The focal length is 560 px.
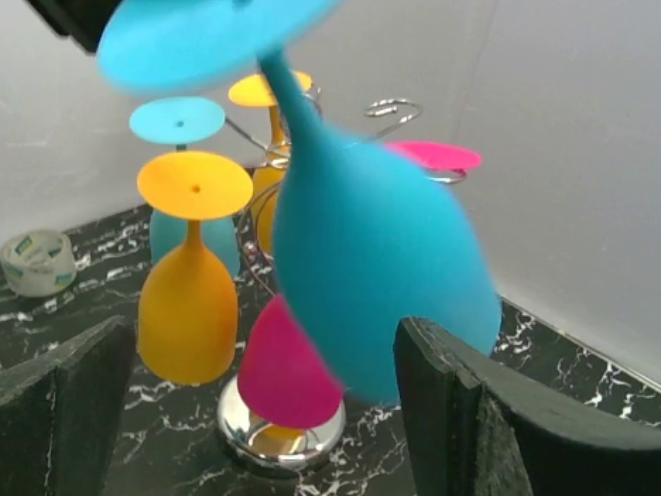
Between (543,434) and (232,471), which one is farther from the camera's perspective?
(232,471)

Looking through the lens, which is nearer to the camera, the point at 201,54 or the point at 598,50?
the point at 201,54

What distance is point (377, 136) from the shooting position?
2.982 ft

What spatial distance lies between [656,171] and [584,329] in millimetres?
232

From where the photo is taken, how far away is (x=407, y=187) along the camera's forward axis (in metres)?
0.187

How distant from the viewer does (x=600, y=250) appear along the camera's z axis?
0.742 meters

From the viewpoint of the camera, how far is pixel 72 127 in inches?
32.81

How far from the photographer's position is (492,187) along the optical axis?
0.824 metres

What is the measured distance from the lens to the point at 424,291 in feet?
0.610

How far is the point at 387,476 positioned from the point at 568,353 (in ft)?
1.073

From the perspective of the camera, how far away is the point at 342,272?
0.589 ft

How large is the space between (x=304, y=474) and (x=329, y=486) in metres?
0.029

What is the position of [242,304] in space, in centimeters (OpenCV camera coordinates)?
(-12.3, 7.8, 76.2)

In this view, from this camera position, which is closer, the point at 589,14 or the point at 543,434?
the point at 543,434

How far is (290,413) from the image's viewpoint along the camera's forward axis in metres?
0.393

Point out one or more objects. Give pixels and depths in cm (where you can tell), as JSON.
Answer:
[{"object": "small tape roll", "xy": [37, 262], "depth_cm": 75.7}, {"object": "glass", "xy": [372, 257]}]

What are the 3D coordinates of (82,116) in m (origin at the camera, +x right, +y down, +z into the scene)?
(-0.383, -0.203, 0.836)

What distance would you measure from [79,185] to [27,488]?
89.2 centimetres
